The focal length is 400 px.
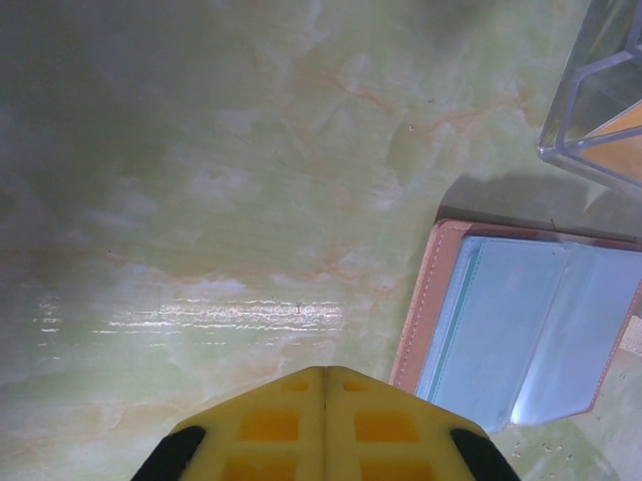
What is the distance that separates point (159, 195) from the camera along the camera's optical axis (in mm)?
104

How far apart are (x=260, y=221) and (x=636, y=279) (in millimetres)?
204

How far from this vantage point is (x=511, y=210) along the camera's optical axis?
162 mm

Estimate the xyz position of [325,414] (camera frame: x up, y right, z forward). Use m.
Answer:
(-0.030, 0.001, 0.069)

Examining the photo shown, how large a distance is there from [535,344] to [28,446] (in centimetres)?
19.3

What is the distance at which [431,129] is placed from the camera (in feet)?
0.439

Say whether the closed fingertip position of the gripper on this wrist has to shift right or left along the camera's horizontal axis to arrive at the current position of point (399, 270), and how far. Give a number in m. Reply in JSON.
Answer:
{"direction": "right", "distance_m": 0.028}

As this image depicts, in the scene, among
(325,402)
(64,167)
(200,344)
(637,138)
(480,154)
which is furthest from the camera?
(637,138)

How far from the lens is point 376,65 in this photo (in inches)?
4.67

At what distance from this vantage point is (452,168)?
14.3 centimetres

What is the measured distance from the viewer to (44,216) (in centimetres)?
9.4

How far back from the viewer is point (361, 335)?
148 millimetres

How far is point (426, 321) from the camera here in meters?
0.150

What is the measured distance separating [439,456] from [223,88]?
9.5 centimetres

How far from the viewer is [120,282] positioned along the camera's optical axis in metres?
0.106

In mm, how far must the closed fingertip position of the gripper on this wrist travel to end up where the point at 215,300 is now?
43

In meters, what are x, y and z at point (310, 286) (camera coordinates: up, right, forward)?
(-0.015, -0.004, 0.132)

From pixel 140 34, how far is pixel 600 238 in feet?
0.704

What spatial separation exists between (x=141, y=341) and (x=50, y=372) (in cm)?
2.4

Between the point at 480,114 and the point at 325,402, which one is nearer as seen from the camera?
the point at 325,402

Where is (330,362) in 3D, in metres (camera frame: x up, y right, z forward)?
(-0.045, 0.004, 0.146)

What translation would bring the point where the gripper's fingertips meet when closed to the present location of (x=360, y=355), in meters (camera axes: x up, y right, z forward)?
(-0.014, 0.014, 0.056)

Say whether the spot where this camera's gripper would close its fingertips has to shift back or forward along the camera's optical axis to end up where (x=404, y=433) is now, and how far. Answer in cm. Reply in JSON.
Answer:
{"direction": "back", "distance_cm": 2.3}

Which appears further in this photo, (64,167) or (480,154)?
(480,154)

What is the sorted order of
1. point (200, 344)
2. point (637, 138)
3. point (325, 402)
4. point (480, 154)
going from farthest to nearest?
point (637, 138) > point (480, 154) > point (200, 344) > point (325, 402)

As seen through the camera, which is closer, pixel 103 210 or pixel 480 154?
pixel 103 210
